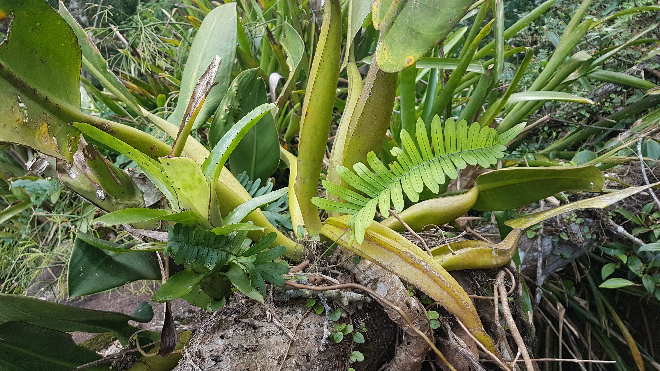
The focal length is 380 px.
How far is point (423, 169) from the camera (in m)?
0.41
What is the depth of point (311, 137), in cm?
51.7
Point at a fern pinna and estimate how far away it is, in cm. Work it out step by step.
Pixel: (414, 168)
Endpoints: (321, 208), (523, 123)
Size in pixels = sqrt((523 - 321)^2 + (208 - 123)^2) = 219 px
True size ≈ 23.8 cm
Distance = focal length * true size / size in pixels = 380 * 23.8 / 219 = 41.3 cm
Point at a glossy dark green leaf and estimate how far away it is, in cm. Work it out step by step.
Pixel: (532, 185)
Endpoints: (479, 193), (602, 175)
Size in pixels = sqrt((602 - 479)^2 + (193 - 175)^2) = 124 px
True size ≈ 17.1 cm
Distance = focal length * true size / size in pixels = 380 * 17.1 / 124 = 52.4 cm
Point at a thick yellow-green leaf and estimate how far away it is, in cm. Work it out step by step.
Pixel: (411, 269)
Endpoints: (329, 218), (498, 352)
Size in pixels = sqrt((498 - 329)^2 + (352 - 218)^2) = 216 px
True size ≈ 24.5 cm
Distance = focal length * true size / size in pixels = 380 * 24.5 / 216 = 43.1 cm
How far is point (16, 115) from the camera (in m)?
0.38
